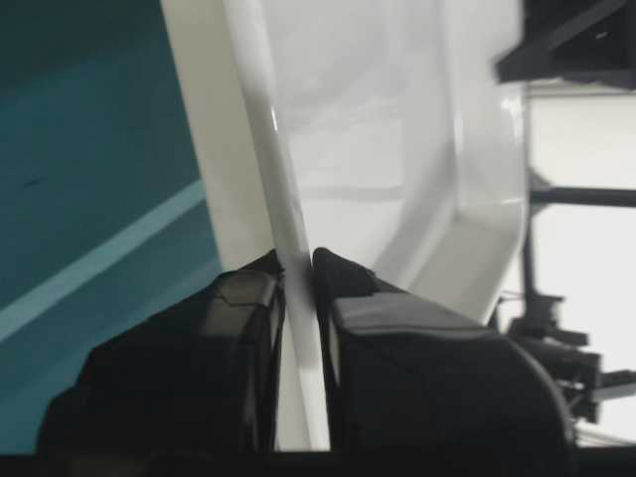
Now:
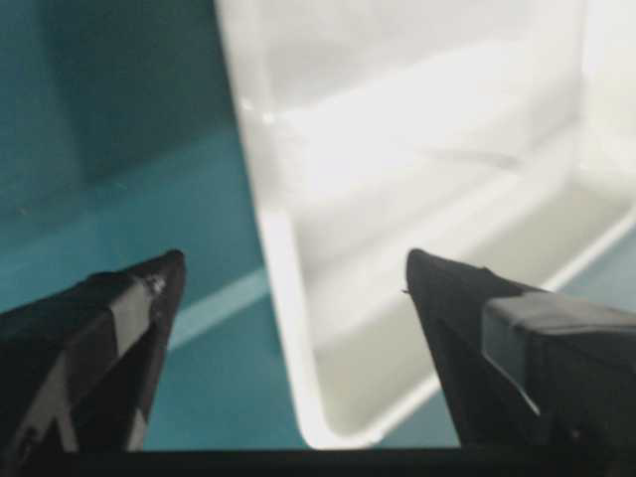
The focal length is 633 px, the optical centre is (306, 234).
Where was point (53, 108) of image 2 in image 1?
out of view
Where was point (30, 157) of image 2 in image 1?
out of view
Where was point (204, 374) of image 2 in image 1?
out of view
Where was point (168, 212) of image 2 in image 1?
out of view
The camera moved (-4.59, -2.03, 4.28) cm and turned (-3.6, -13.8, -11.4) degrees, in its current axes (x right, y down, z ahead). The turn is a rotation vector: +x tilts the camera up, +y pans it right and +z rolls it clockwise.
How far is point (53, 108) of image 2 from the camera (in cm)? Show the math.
Match in image 1: out of view, so can't triangulate
Depth ≈ 18.2 cm
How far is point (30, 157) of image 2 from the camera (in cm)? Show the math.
Match in image 1: out of view, so can't triangulate
Depth ≈ 18.2 cm
